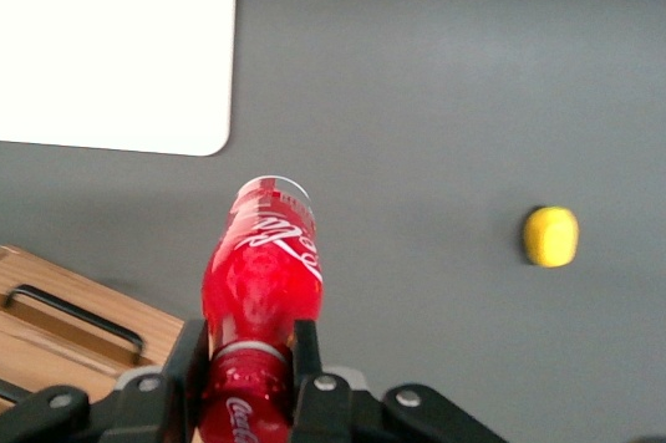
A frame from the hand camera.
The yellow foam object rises 0.041m from the work surface.
